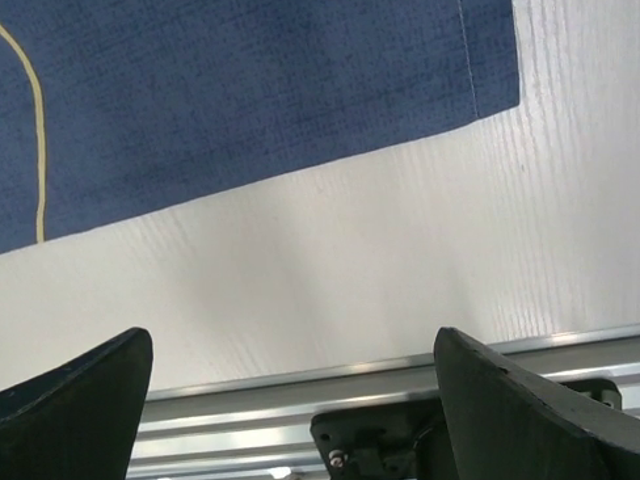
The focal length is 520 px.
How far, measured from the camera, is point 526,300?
0.293m

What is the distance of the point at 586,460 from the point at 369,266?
0.221m

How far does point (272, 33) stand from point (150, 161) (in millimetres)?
93

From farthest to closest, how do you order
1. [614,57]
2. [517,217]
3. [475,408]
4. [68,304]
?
[68,304] > [517,217] > [614,57] > [475,408]

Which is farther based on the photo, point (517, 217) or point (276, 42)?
point (517, 217)

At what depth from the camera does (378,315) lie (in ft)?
1.013

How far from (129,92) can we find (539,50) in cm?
19.0

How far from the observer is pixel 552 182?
255 millimetres

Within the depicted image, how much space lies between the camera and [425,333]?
12.30 inches

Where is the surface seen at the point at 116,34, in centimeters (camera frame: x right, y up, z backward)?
(-9.5, 9.5, -23.9)

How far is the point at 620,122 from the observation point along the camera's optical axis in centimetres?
23.8

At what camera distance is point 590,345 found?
30.5 cm

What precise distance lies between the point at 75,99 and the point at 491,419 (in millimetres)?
244

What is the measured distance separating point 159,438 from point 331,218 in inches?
9.49

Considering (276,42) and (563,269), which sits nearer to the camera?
(276,42)

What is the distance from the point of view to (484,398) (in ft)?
0.358

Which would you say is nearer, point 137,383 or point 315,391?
point 137,383

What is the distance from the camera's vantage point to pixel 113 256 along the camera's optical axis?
1.006 ft

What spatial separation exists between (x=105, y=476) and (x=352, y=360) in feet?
0.763

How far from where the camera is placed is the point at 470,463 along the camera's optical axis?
0.384 feet

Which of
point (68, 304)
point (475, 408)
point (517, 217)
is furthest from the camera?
point (68, 304)

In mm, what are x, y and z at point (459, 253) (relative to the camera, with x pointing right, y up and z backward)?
(76, -8, -281)

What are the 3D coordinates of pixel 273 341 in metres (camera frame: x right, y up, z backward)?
(-0.030, -0.066, -0.328)
